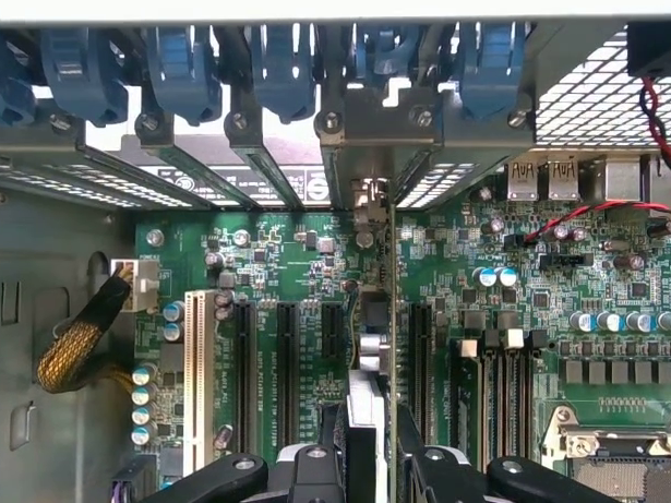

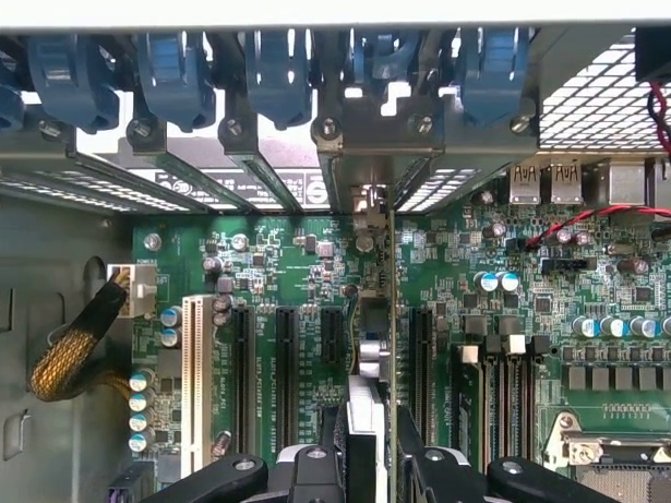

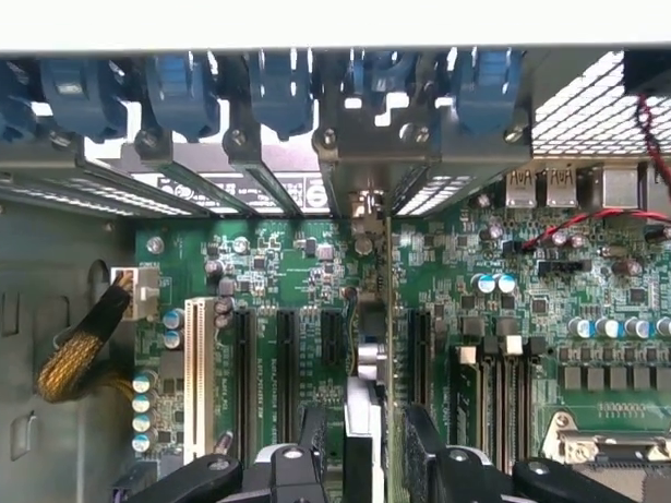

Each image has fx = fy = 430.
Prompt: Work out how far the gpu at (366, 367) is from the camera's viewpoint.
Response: Around 144 millimeters

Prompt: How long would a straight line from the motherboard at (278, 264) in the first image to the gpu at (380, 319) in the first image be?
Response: Around 76 millimeters

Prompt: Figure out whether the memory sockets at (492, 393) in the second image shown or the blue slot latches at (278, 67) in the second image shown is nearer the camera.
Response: The blue slot latches

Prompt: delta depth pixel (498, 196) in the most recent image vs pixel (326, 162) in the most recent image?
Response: Around 98 millimeters

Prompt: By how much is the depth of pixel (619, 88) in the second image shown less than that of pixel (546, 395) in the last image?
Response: 93 millimeters

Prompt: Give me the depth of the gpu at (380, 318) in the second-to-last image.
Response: Around 149 millimeters

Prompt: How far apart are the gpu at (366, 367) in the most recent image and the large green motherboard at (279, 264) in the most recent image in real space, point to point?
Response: Around 79 millimeters

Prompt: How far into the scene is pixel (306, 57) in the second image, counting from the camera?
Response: Around 82 millimeters

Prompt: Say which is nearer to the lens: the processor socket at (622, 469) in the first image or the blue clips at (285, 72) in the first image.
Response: The blue clips

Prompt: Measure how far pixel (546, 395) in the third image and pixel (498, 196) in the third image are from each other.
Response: Around 97 millimeters

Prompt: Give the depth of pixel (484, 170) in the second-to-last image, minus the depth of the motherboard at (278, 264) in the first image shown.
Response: -97 millimeters

